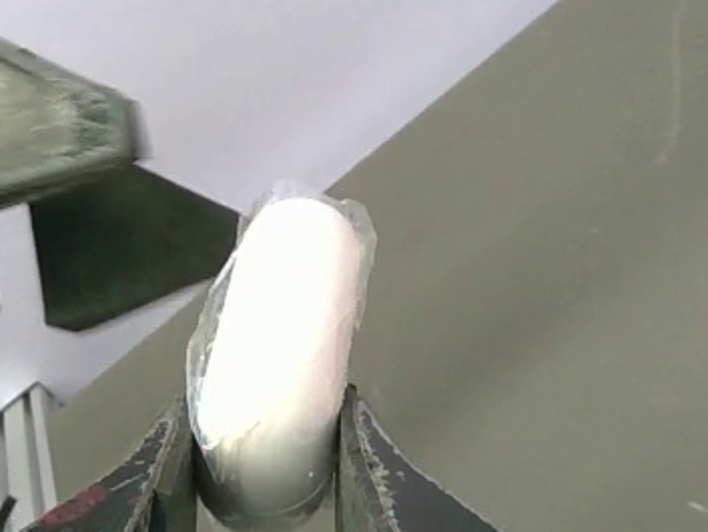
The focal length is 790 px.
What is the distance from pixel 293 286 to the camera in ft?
0.438

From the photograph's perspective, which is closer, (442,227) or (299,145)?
(442,227)

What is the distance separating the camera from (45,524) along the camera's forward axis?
3.32 inches

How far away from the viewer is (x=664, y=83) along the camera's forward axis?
0.522 m

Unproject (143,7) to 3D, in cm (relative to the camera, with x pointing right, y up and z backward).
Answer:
(-15.9, 19.5, -59.0)

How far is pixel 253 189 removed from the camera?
680 mm

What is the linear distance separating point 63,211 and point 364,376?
0.825ft

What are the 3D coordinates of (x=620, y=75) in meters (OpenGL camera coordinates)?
(0.179, 0.128, -0.553)

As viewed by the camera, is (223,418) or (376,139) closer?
(223,418)

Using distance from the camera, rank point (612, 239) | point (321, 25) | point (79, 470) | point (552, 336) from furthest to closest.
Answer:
point (321, 25) > point (79, 470) > point (612, 239) > point (552, 336)

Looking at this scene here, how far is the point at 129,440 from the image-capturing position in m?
0.539

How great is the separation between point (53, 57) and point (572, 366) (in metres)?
0.431

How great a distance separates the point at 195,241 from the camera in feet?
0.788

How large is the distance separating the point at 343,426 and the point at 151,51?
539 mm

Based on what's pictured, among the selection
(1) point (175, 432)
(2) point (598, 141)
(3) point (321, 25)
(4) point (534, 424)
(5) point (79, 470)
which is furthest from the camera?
(3) point (321, 25)

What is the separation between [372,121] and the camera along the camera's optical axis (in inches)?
27.59

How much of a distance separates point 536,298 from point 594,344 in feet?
0.170

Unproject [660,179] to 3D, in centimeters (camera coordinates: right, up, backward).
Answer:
(17.2, 4.8, -45.8)

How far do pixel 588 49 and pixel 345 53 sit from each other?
0.634ft

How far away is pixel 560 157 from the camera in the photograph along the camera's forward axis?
0.520 meters

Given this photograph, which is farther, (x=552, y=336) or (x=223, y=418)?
(x=552, y=336)

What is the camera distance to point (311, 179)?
69.9 cm

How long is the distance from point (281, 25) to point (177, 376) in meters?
0.292
